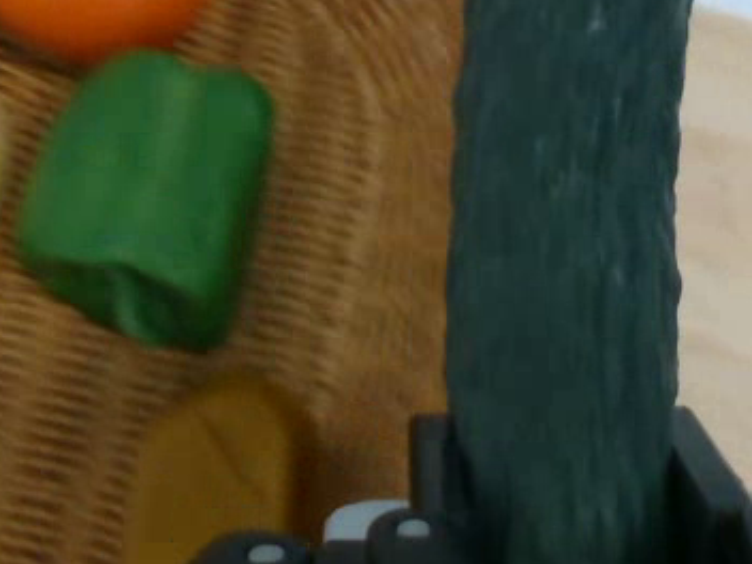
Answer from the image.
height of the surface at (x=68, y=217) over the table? Its height is 0.067 meters.
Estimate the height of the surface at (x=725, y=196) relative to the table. It's 0.000 meters up.
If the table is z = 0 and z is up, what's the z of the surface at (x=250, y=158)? It's 0.055 meters up.
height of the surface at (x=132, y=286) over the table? It's 0.054 meters up.
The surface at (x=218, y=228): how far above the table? Its height is 0.060 meters.
